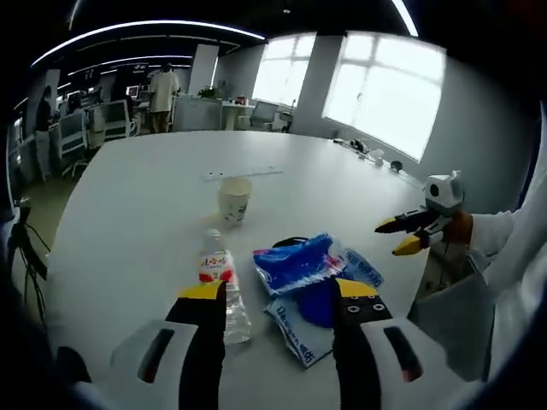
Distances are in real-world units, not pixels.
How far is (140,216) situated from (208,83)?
233.35 inches

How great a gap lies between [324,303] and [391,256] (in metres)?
0.272

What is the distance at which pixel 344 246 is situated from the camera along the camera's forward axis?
37.9 cm

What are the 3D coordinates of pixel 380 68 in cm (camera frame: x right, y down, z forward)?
(146.3, -193.6, 173.7)

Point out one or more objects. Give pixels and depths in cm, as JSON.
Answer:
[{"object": "person", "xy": [162, 96], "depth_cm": 175.8}, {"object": "white bench", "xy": [128, 196], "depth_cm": 33.3}]

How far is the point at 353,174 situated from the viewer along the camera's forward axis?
849 millimetres

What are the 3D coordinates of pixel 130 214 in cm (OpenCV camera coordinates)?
(-32.0, 2.5, 28.9)

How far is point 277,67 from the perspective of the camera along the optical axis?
3.281 metres

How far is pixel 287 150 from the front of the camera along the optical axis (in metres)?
0.909

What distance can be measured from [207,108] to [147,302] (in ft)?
5.396

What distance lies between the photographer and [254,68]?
382.8cm

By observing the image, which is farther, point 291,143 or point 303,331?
point 291,143

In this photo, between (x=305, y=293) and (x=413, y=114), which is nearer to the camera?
(x=305, y=293)

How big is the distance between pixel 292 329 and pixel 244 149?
0.737 meters

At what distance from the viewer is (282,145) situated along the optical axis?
972 mm

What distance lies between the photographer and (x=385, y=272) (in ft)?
1.084

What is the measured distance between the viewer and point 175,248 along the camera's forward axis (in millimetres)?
268

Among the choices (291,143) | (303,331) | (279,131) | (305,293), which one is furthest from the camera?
(279,131)
